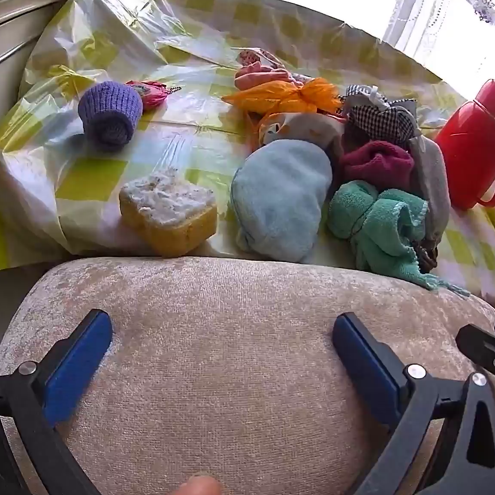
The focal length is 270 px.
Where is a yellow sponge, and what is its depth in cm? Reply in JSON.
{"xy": [169, 212], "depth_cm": 16.4}
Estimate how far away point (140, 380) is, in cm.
9.4
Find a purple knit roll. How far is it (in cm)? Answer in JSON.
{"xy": [109, 115], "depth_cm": 20.8}
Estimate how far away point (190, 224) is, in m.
0.165
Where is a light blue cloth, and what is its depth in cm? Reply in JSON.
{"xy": [280, 206], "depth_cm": 18.2}
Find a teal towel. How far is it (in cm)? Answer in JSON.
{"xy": [376, 224], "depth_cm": 16.8}
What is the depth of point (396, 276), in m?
0.162
